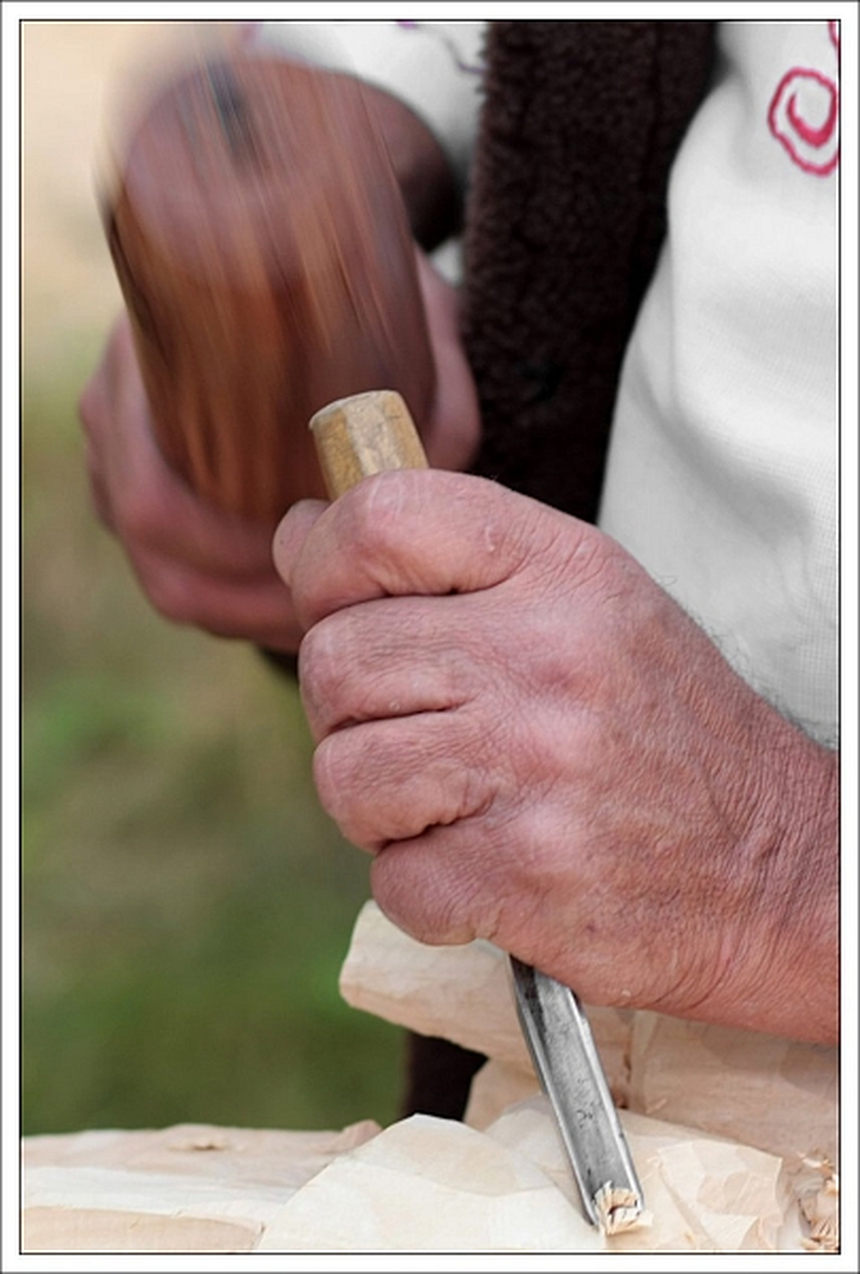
Prompt: What's farther from the viewpoint: the chisel or pixel <258, 459>? Tell me briefly.
Response: Pixel <258, 459> is farther.

Prompt: At what distance from the camera does pixel <402, 489> appear? Round it. Tell me briefly.
Response: Depth: 42 cm.

Prompt: In this image, which is closer: pixel <699, 175> or pixel <570, 837>? Tell me briefly.
Response: Pixel <570, 837>.

Prompt: How far does the chisel at <540, 996> sit from pixel <699, 175>? Round it. Tell me briefly.
Response: Looks like 22 cm.

